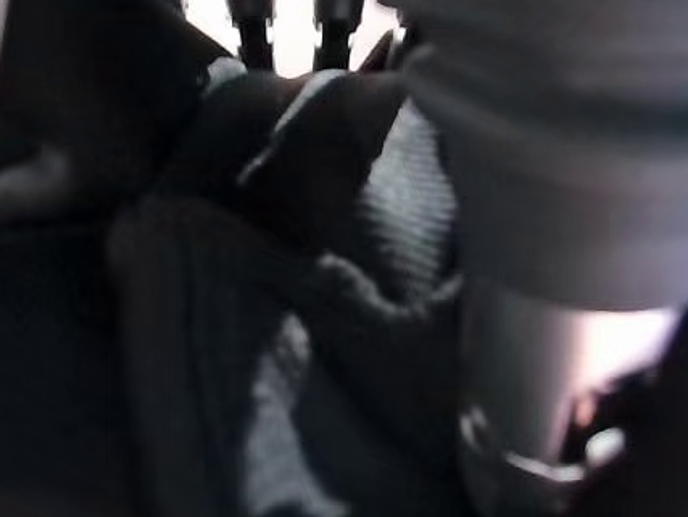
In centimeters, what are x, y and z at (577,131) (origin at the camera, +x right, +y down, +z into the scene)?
(3.3, -1.8, 7.3)

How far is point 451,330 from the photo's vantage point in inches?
3.81

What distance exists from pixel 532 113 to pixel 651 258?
0.029 m

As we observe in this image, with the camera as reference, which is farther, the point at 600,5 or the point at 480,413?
the point at 480,413

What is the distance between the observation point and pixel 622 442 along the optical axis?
93 millimetres

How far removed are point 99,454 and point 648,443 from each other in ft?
0.322

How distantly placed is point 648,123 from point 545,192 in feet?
0.063

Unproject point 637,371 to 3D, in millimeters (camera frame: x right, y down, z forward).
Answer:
(47, 18, 86)

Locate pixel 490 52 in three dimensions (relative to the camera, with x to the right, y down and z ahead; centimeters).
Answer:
(1.8, -2.6, 6.4)

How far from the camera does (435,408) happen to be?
9.7 cm

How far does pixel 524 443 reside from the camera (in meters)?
0.093

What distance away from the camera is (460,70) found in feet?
0.225

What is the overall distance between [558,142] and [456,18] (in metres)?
0.021

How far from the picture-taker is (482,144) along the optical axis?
0.069 metres

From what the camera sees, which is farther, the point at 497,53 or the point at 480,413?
the point at 480,413

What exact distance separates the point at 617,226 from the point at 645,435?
0.050 metres

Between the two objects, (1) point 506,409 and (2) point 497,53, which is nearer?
(2) point 497,53

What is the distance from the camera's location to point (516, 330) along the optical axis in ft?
0.270

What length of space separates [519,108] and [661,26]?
20mm

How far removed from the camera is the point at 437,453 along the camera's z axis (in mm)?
99

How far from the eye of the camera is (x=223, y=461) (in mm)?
86
